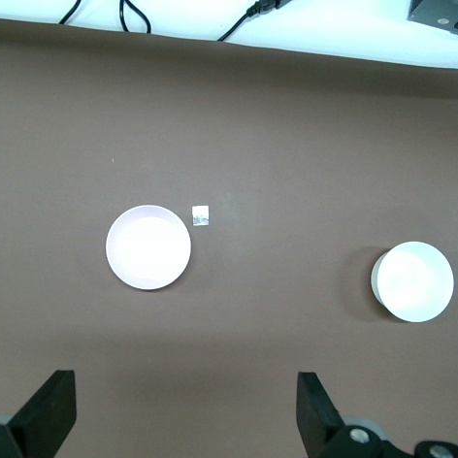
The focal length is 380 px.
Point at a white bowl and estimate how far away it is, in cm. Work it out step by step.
Position in the image: (412, 281)
Endpoints: (386, 253), (442, 309)
Size in the image = sqrt((442 - 386)**2 + (309 - 253)**2) = 79 px
Physical size ~ 12.5 cm
Distance from the camera = focal length * physical size / size in the image = 380 * 12.5 / 79 = 60.1 cm
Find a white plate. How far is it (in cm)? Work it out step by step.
Position in the image: (148, 246)
Endpoints: (106, 247), (190, 247)
Size in the image = 190 - 106 = 84 px
Physical size ~ 12.5 cm
Distance from the camera = focal length * physical size / size in the image = 380 * 12.5 / 84 = 56.5 cm
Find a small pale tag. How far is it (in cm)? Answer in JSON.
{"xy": [201, 216], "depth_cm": 58.0}
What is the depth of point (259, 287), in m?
0.580
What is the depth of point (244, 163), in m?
0.587
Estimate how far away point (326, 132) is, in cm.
59.7
